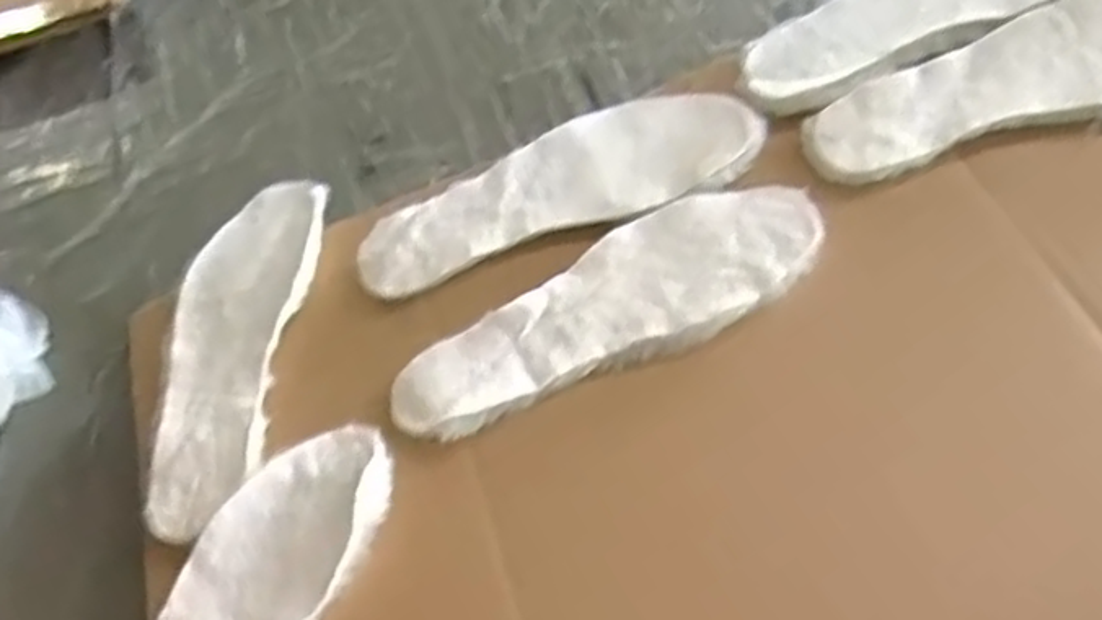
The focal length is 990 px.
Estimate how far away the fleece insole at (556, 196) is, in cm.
69.2
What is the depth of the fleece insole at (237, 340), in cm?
67.6
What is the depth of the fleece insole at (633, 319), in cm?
62.9
